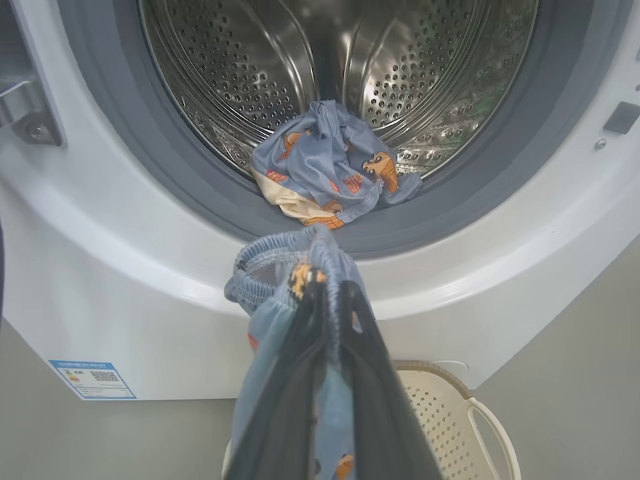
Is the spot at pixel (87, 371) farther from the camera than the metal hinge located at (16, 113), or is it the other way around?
the spot at pixel (87, 371)
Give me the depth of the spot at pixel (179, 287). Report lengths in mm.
288 mm
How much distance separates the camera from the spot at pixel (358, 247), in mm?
290 mm
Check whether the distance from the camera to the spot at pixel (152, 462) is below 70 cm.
yes
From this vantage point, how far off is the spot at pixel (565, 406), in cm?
50.1 cm
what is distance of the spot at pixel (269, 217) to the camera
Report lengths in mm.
275 mm
